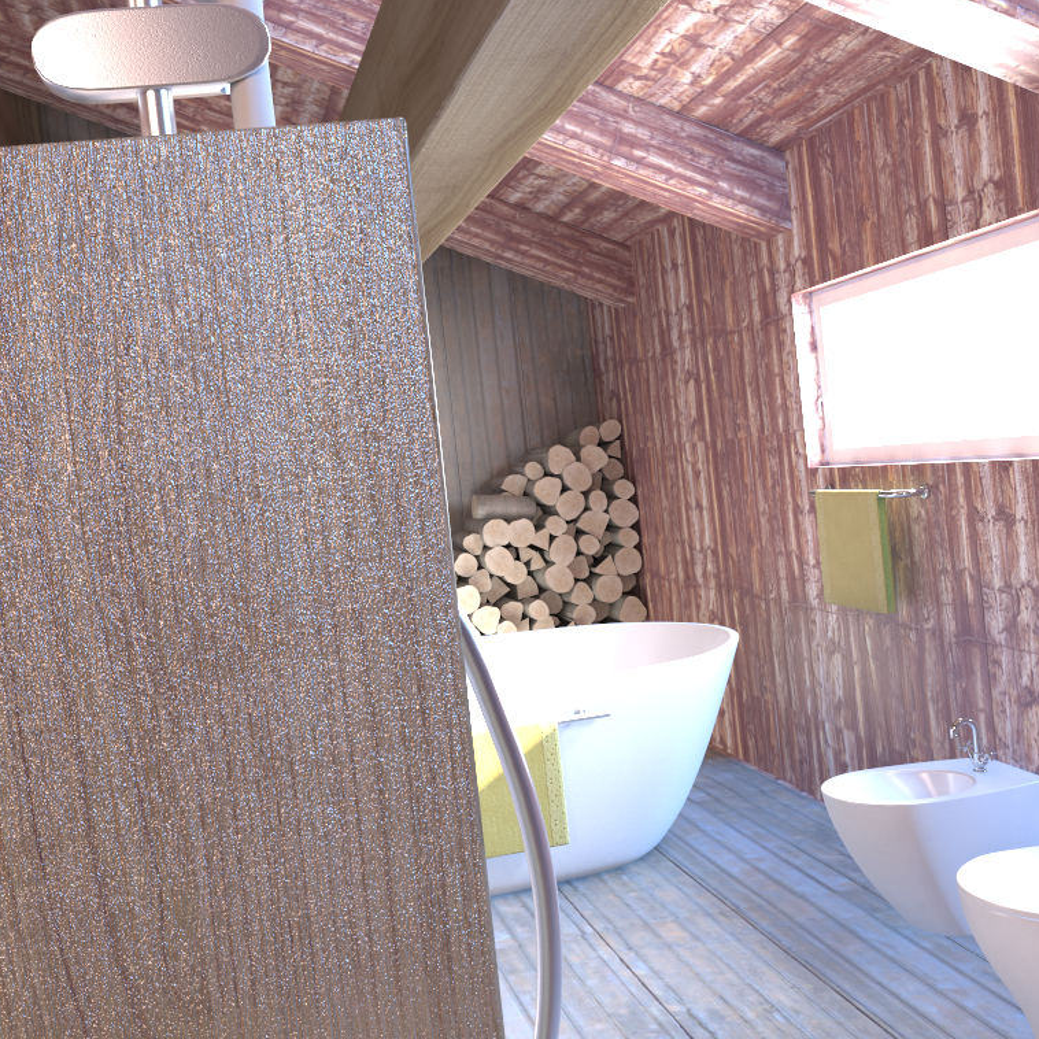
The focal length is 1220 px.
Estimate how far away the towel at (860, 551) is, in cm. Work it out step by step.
Endpoints: (849, 490), (860, 609)
Real size: about 36.2 cm
Size in pixels = sqrt((860 - 849)^2 + (609 - 490)^2) = 120 px
Distance from the camera = focal length * real size / size in pixels = 1220 * 36.2 / 120 = 368.0 cm
